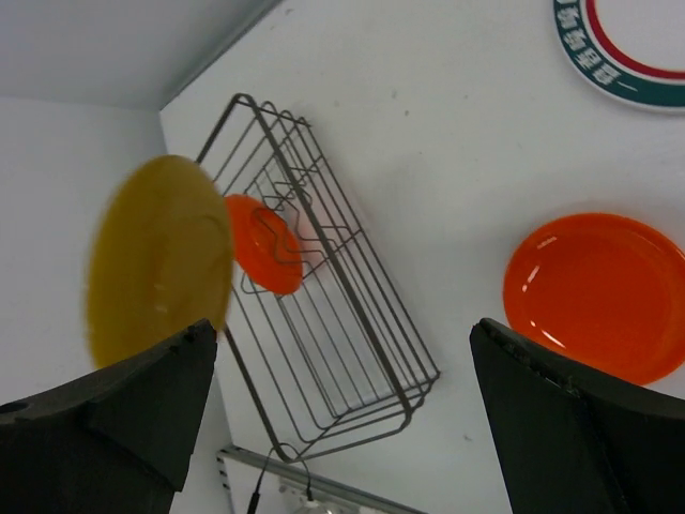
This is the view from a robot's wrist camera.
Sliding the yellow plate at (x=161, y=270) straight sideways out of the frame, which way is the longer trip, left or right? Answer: right
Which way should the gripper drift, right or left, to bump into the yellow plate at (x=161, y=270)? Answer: left
